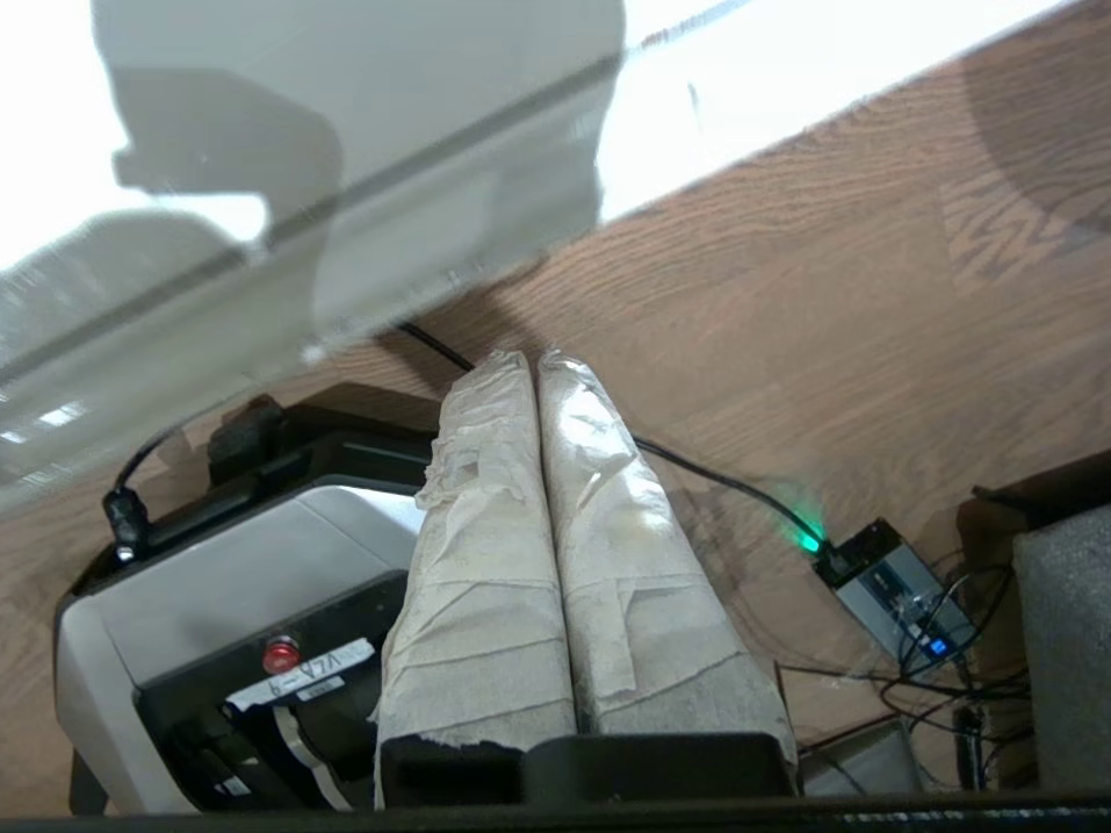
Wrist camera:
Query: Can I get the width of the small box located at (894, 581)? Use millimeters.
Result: Looks like 102 mm.
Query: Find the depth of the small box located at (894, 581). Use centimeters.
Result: Looks like 87 cm.
